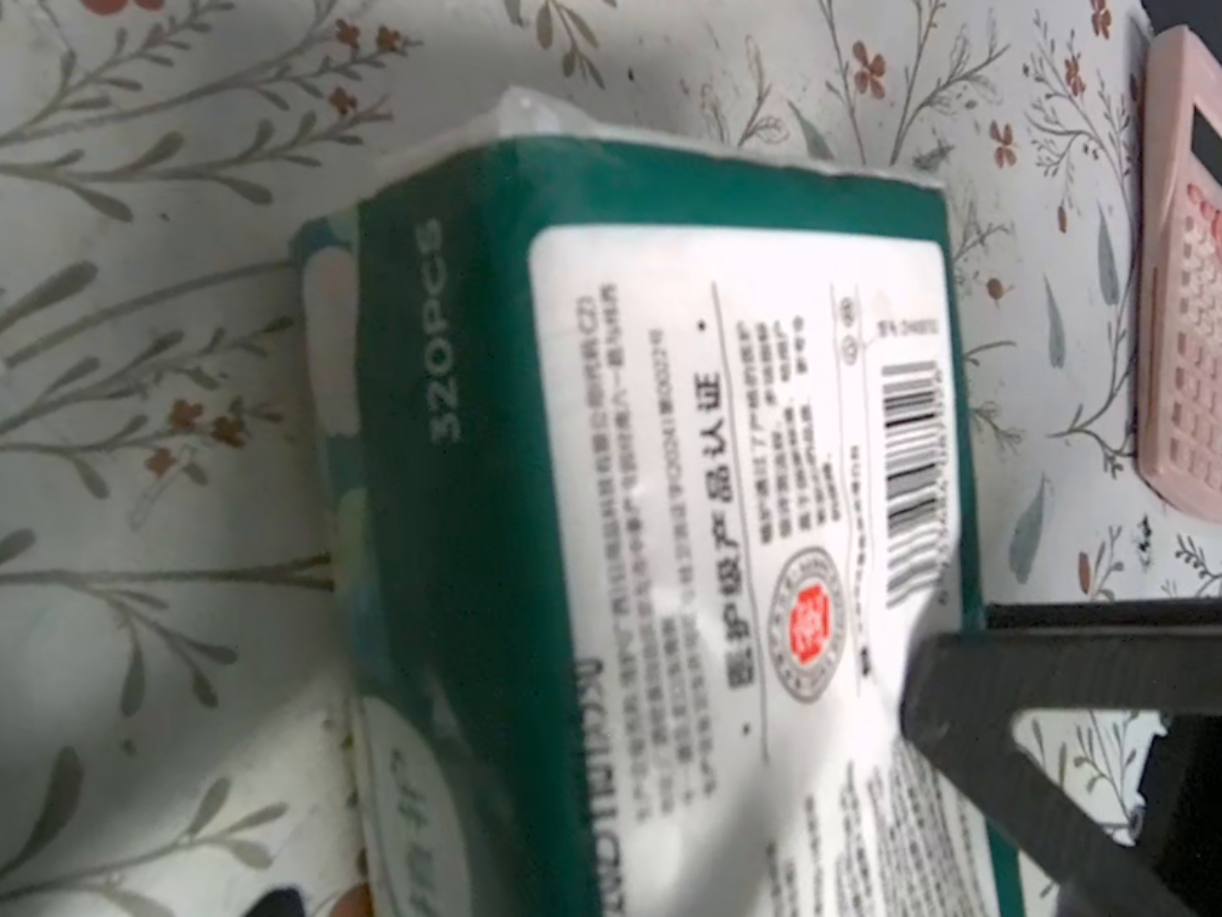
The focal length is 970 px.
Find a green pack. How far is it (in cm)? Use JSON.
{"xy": [634, 336], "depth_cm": 10.0}
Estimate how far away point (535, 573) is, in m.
0.09
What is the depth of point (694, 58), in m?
0.20
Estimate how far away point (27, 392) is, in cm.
11.5
